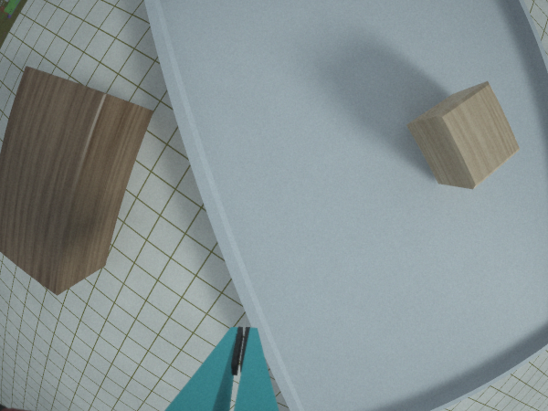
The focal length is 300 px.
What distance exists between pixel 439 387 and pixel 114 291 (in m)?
0.214

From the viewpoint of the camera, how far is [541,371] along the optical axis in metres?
0.155

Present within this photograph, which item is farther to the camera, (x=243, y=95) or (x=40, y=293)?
(x=40, y=293)

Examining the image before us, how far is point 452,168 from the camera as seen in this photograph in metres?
0.111

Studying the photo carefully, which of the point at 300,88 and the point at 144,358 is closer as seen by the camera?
the point at 300,88

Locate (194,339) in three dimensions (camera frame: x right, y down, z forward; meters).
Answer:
(-0.045, 0.076, 0.155)

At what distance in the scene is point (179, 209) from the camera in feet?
0.474

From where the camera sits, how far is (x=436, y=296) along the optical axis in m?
0.144

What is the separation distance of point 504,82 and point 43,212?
9.43 inches

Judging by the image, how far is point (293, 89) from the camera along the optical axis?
0.132 meters

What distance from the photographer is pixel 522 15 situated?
0.362 feet

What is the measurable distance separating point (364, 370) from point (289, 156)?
0.128 metres

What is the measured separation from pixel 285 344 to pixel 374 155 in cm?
10.7

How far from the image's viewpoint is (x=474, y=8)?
12.0cm

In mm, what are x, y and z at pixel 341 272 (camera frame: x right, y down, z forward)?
(33, 33, 143)

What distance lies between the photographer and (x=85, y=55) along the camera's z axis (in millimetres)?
134
